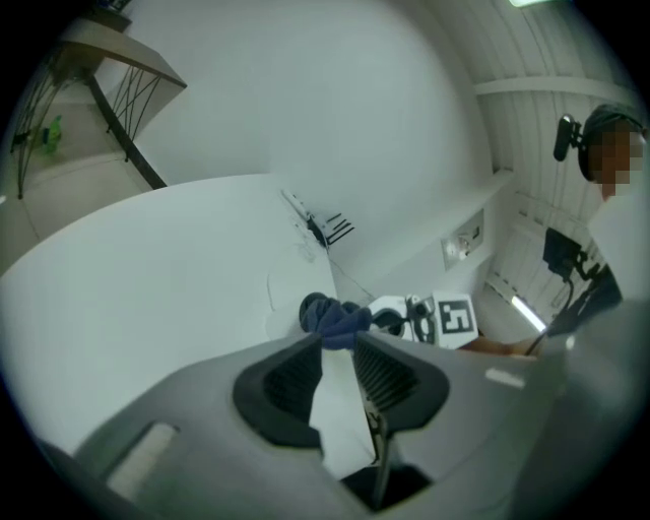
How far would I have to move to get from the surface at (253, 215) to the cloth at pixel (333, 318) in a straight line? 15.7 inches
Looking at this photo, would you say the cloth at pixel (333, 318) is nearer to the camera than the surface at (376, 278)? yep
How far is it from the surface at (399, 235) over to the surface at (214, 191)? 55.0 inches
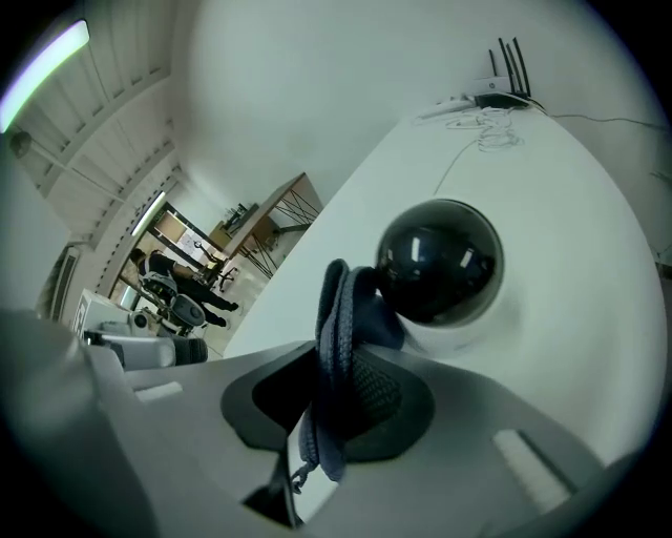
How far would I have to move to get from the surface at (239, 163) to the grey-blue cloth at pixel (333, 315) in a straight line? 90.0 inches
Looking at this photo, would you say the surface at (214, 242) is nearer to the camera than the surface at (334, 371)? nope
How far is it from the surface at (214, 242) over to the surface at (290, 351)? 176.9 inches
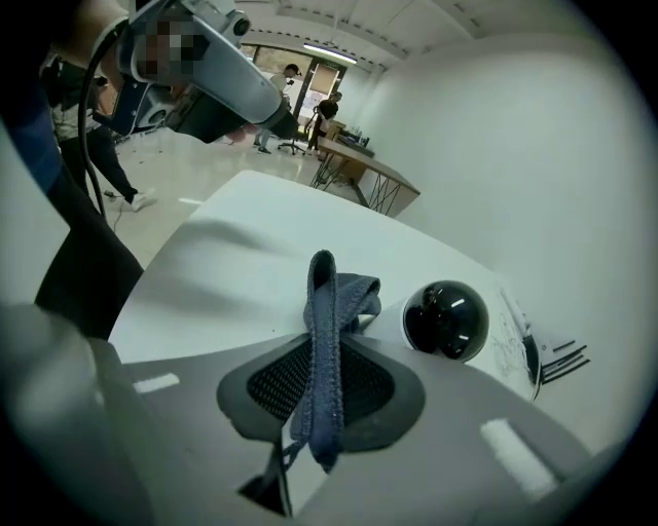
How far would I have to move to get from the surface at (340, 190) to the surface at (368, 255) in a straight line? 97.6 inches
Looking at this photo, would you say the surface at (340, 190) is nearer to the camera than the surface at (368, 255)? nope
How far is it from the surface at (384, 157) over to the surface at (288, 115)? 93.3 inches
